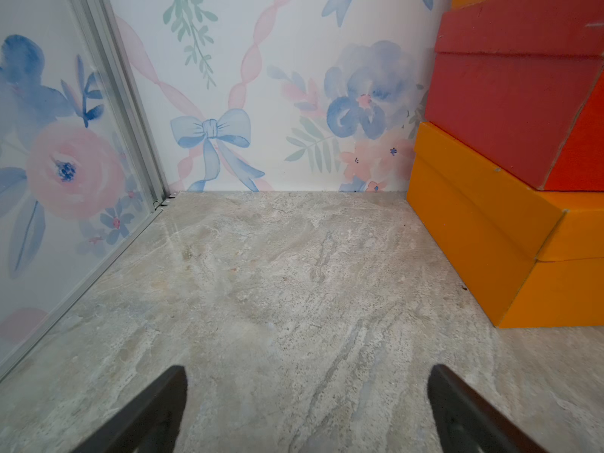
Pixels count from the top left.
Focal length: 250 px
distance left right from fingers to the bottom orange box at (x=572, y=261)?
A: 19.7 centimeters to the left
B: 19.7 centimeters to the right
Answer:
B
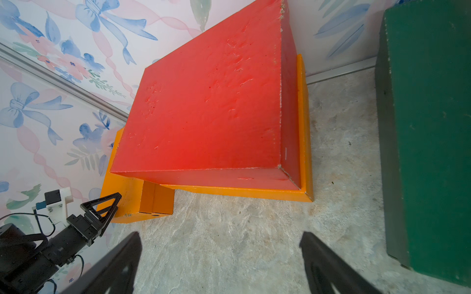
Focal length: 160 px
distance left right from fingers to the bottom orange box at (x=146, y=202)?
A: 22.0 centimeters to the left
B: 22.0 centimeters to the right
Answer:
A
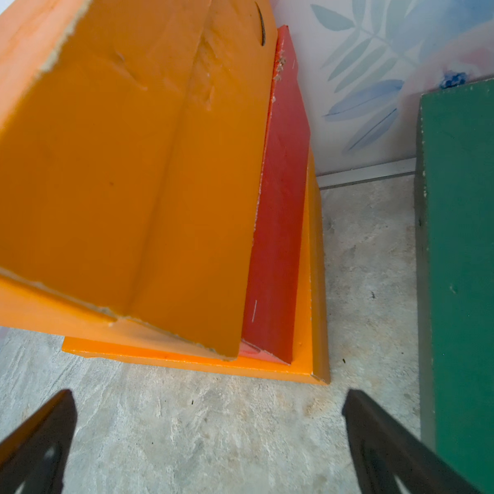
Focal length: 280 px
distance left right from fingers to the bottom orange box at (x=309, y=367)?
A: 7.5 centimeters to the left
B: 7.5 centimeters to the right
Answer:
B
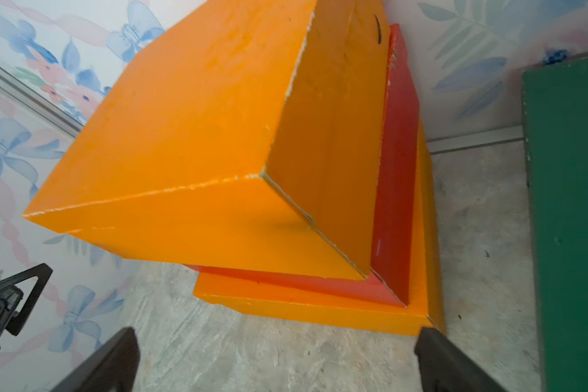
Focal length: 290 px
distance left right from fingers to the top orange box at (x=218, y=166)?
A: 3.0 centimeters to the right
B: 3.0 centimeters to the left
Answer:
B
